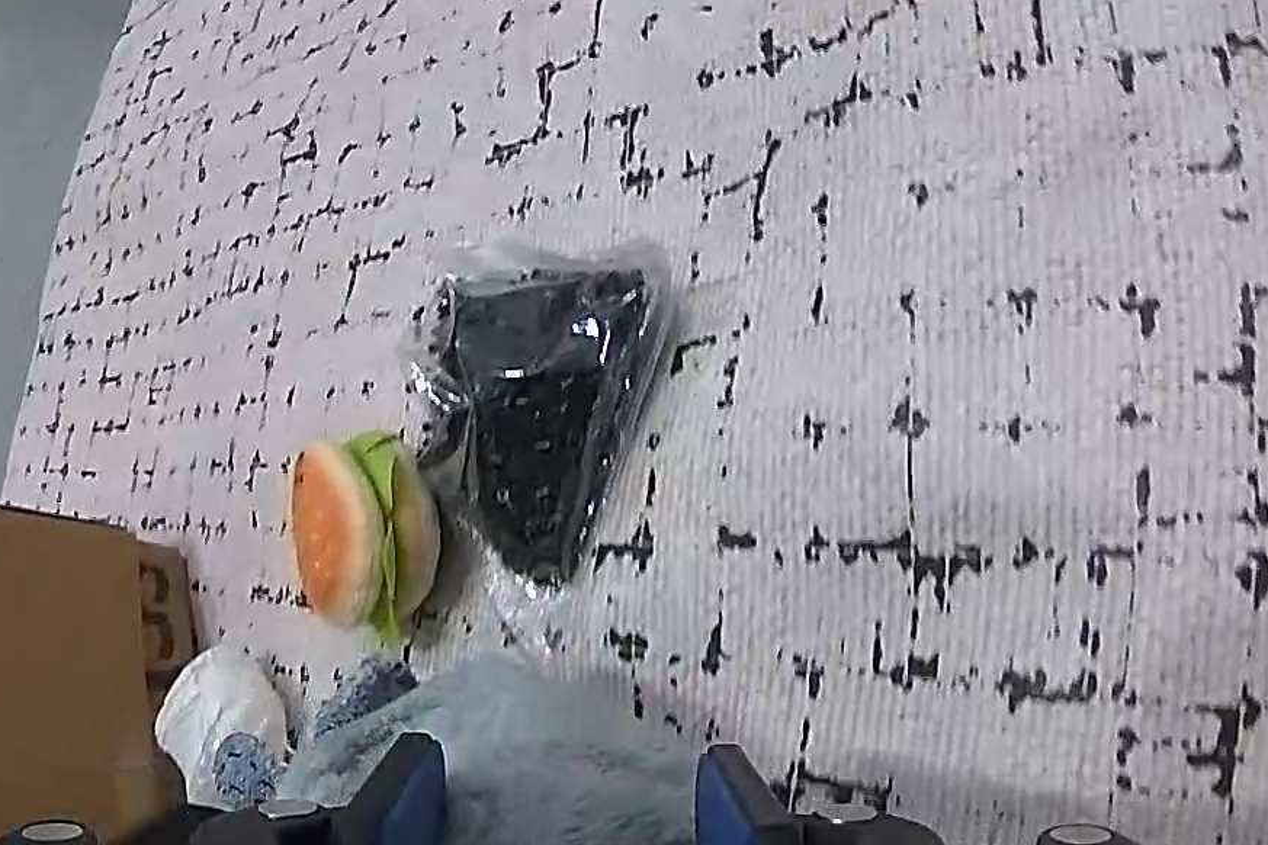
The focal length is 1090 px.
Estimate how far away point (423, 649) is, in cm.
27.8
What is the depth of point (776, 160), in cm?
21.6
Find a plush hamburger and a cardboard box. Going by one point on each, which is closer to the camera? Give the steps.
Plush hamburger: pixel (363, 524), depth ≈ 25.0 cm
Cardboard box: pixel (25, 656), depth ≈ 31.9 cm
Comparison: 25.0 < 31.9
Answer: plush hamburger
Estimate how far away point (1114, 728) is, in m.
0.154
